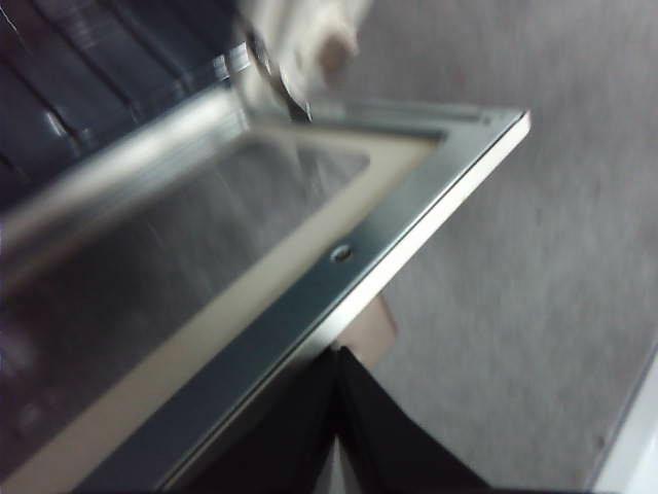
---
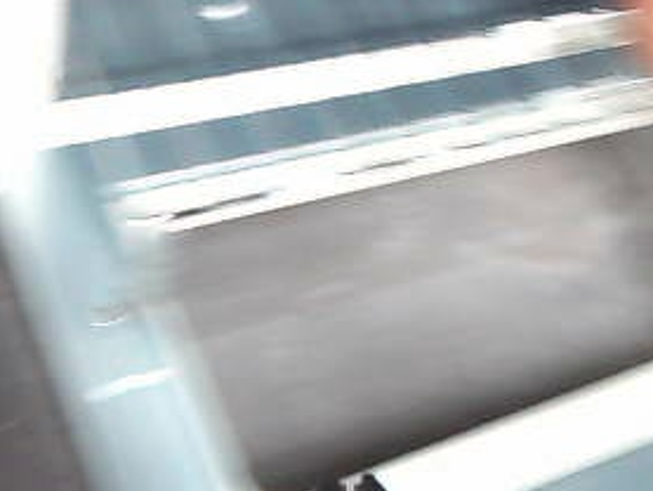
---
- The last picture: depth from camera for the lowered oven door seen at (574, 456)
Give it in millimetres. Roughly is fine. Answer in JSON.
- {"result_mm": 351}
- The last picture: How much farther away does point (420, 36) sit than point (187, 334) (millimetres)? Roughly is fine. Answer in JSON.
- {"result_mm": 77}
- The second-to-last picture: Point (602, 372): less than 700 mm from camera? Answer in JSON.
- {"result": true}
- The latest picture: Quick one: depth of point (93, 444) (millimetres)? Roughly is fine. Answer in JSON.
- {"result_mm": 326}
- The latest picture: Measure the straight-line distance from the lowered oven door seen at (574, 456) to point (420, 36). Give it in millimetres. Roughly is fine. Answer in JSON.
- {"result_mm": 179}
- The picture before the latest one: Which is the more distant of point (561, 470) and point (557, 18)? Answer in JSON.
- {"result": "point (557, 18)"}
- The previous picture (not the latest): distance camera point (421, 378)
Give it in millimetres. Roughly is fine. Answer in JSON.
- {"result_mm": 287}
